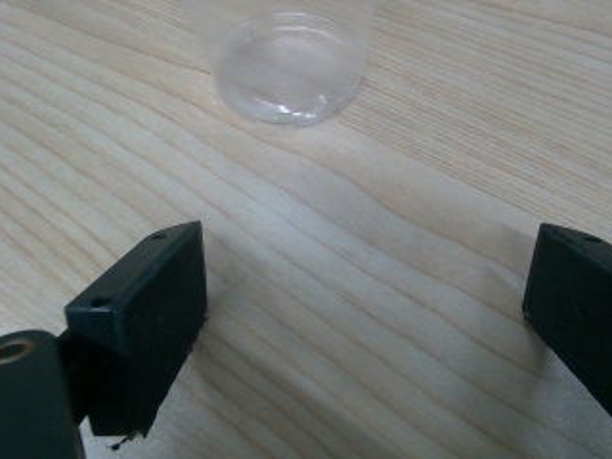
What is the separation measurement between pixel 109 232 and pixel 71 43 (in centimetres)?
8.3

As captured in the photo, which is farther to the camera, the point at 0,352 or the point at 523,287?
the point at 523,287

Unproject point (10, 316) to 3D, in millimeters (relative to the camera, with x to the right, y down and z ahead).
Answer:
(-72, 21, 105)

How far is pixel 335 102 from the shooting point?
0.427 ft

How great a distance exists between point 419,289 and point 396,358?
0.060ft

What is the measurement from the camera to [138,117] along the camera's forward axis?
0.133 meters

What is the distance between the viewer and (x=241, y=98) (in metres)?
0.132

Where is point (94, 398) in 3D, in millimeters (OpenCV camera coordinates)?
(-32, 26, 64)

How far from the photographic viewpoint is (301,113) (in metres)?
0.128

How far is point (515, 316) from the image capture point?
9.8cm

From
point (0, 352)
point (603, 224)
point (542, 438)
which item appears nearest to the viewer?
point (0, 352)

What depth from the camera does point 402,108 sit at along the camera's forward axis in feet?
0.428

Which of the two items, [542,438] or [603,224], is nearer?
[542,438]

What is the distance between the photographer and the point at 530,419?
0.288 feet

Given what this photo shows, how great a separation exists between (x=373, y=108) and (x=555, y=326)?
82 millimetres

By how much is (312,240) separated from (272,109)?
0.046 meters

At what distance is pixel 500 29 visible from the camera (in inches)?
5.73

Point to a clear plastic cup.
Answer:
[289,62]
